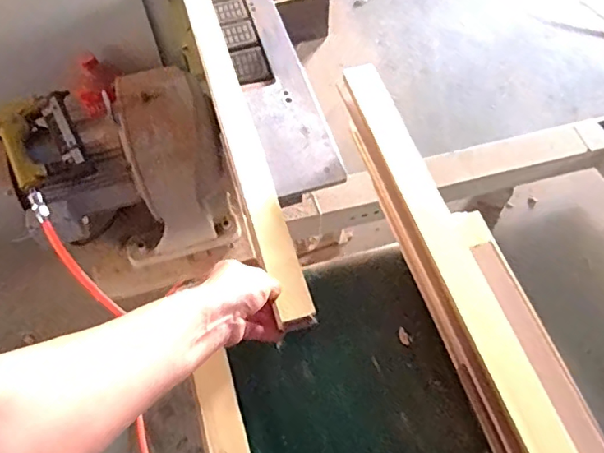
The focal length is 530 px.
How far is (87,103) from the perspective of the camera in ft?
3.293

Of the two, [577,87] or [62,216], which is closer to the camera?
[62,216]

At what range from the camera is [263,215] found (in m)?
0.658

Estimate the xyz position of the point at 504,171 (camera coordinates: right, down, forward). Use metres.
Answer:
(0.546, -0.151, 1.463)

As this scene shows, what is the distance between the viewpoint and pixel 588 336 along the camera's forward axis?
5.381 ft

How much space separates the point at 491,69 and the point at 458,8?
0.305 m

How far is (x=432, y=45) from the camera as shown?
6.606ft

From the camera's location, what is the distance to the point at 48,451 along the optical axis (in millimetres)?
334

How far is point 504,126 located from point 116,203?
1.421 meters

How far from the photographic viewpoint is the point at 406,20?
6.700 ft

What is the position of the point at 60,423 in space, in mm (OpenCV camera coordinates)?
(-158, 129, 341)

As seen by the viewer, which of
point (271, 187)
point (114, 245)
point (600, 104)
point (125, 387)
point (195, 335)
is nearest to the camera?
point (125, 387)

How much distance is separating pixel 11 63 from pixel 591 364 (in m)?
2.077

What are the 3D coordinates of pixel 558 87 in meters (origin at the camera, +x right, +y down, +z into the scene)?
(0.900, -0.491, 1.900)

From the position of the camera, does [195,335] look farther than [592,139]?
No

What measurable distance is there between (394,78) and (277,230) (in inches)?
57.27

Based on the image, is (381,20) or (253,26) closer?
(253,26)

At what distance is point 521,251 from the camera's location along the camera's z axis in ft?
5.515

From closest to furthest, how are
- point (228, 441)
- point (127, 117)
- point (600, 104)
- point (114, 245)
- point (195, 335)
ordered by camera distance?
point (195, 335) < point (228, 441) < point (127, 117) < point (114, 245) < point (600, 104)

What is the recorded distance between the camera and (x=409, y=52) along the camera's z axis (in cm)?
200.2

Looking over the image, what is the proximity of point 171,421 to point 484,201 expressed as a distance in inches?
40.19

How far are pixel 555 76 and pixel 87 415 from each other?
6.497ft

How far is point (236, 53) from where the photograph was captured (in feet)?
2.726
